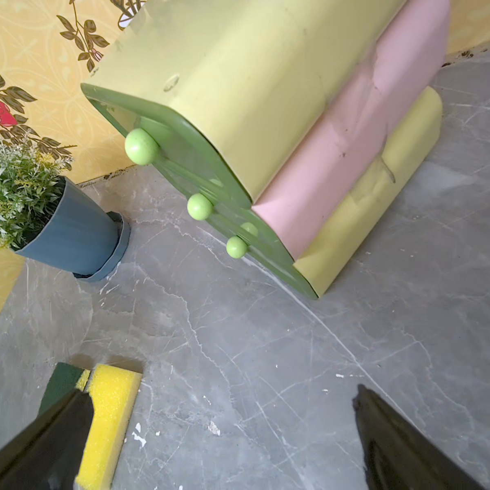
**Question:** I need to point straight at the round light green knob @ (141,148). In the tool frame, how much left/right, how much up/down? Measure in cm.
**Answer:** Move 5 cm to the left and 6 cm up.

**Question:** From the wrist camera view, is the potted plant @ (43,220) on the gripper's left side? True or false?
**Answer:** true

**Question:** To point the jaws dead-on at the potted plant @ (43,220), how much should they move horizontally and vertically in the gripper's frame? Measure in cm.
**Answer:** The sideways and vertical offset from the gripper's axis to the potted plant @ (43,220) is 27 cm to the left and 7 cm down.

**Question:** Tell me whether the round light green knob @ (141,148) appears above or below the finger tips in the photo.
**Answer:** The round light green knob @ (141,148) appears above the finger tips in the photo.

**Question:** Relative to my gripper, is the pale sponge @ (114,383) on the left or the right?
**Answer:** Confirmed: left.

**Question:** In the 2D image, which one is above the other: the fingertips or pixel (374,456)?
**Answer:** The fingertips appear above pixel (374,456) in the 2D image.

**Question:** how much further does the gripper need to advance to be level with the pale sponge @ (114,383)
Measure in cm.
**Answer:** Something like 17 cm.

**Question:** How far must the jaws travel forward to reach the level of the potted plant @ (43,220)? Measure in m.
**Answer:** That'd be 0.34 m.

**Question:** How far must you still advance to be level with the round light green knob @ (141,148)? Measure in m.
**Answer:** 0.13 m more.

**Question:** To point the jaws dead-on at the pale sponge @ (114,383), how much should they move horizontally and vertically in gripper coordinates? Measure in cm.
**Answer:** The in-plane displacement from the gripper axis to the pale sponge @ (114,383) amounts to 13 cm to the left and 21 cm down.

